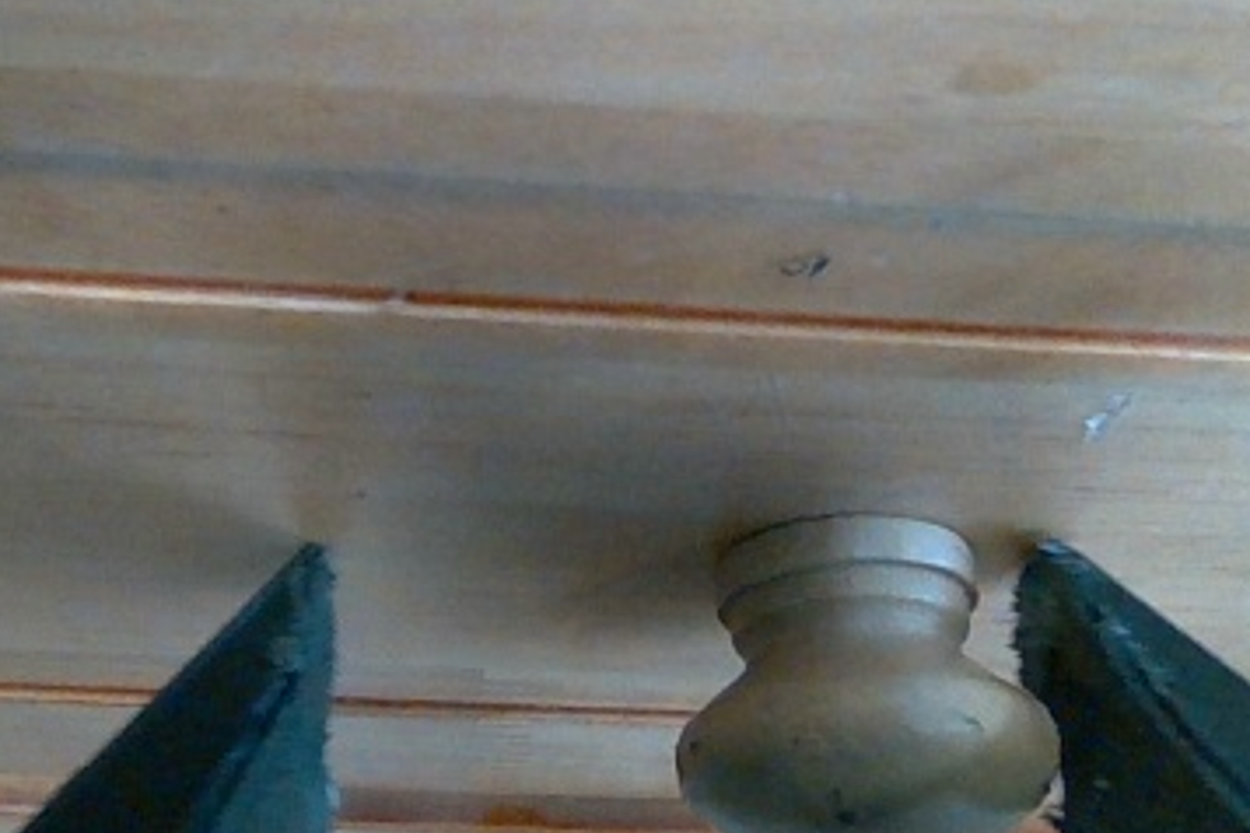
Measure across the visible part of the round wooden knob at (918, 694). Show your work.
Real size ~ 2.1 cm
Edges: (719, 694), (1031, 694)
Size in the image = 1031 - 719 = 312 px
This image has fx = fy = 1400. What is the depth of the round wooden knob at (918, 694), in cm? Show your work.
Depth = focal length * real size / size in the image = 1400 * 2.1 / 312 = 9.4 cm
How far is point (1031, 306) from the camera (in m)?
0.072
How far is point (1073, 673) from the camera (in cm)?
8.8
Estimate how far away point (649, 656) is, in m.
0.114
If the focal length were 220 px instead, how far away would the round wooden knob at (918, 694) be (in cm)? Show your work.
Depth = focal length * real size / size in the image = 220 * 2.1 / 312 = 1.5 cm
